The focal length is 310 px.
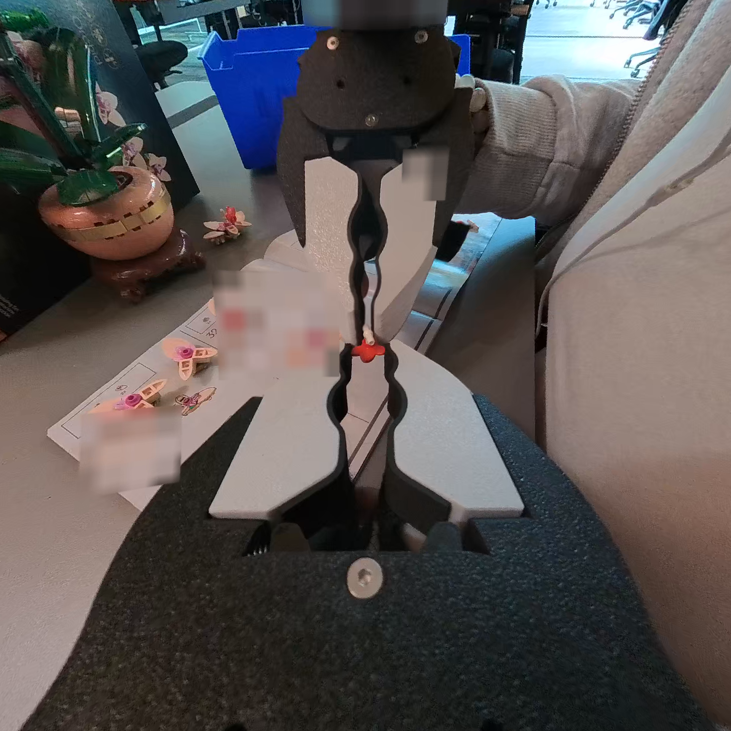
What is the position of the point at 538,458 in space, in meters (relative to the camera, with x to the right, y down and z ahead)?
(0.042, 0.022, 0.074)

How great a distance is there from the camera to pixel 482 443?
3.07 inches

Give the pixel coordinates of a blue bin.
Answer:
(253,99)

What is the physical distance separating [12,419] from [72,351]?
5.5 cm

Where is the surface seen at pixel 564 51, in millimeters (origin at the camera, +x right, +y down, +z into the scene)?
(2127, -3366, 3285)

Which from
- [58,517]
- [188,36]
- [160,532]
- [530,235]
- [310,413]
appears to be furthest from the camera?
[188,36]

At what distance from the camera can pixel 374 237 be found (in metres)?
0.172

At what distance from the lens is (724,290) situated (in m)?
0.106

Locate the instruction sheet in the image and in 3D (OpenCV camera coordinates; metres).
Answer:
(166, 379), at (-0.134, 0.010, 0.207)

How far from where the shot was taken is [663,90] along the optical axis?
0.506 feet

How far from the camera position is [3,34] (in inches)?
6.44

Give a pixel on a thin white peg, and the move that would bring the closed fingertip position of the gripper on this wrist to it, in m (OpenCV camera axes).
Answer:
(369, 337), offset (0.002, -0.004, -0.002)

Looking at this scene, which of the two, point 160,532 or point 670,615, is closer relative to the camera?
point 160,532

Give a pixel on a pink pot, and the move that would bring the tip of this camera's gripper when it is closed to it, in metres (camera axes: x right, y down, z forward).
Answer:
(107, 221), offset (-0.174, -0.088, 0.062)

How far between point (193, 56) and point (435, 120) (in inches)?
194.02

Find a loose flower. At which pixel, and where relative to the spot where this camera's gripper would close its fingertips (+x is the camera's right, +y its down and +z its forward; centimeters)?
(225, 225), offset (-13.6, -12.7, 15.3)

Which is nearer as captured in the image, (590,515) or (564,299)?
(590,515)

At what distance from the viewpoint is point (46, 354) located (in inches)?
8.81

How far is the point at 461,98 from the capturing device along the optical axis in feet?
0.451

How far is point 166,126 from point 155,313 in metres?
0.209

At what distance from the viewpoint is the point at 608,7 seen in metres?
3.850

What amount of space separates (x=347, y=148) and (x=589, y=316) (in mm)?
151
